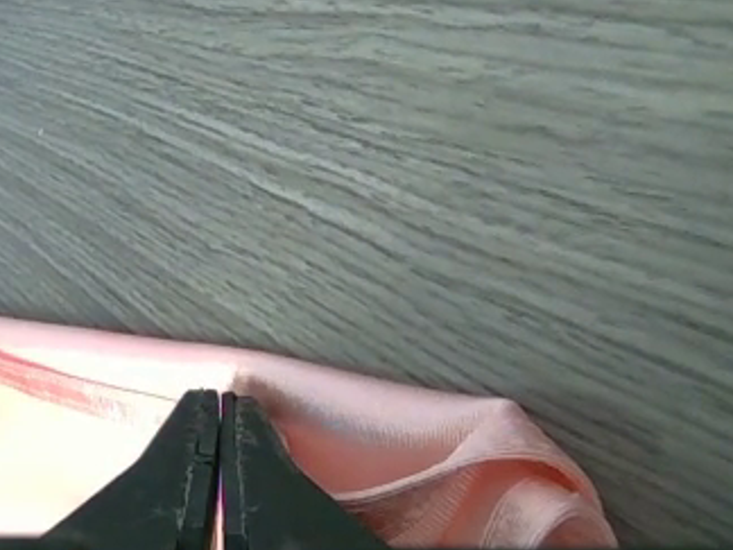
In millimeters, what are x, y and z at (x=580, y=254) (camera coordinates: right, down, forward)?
(25, -2, 111)

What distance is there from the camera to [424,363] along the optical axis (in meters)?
0.126

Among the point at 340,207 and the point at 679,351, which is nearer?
the point at 679,351

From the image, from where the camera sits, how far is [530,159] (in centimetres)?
11.7

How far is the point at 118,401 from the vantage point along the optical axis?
0.179 m

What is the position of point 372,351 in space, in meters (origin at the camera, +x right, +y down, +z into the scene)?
(0.001, 0.012, 0.133)

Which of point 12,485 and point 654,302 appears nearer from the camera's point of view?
point 654,302

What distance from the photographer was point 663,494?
0.331ft

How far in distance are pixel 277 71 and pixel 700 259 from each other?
0.270 feet

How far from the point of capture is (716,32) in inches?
4.02

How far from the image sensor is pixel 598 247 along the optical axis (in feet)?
0.358

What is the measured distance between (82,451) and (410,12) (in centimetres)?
11.9

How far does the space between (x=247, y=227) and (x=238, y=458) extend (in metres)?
0.056

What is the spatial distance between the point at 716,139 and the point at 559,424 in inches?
1.43

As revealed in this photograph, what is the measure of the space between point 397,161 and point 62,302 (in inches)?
4.33

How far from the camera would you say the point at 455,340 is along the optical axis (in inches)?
4.82

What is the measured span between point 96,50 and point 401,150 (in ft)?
0.348

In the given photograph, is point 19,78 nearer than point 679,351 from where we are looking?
No

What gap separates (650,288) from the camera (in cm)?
10.4

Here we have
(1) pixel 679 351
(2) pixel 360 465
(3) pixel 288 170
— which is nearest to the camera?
(1) pixel 679 351

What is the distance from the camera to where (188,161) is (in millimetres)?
173

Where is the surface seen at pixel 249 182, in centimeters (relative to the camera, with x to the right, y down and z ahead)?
(-2.1, -1.7, 15.9)

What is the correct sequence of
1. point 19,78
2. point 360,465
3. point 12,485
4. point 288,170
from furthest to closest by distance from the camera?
point 19,78, point 12,485, point 288,170, point 360,465
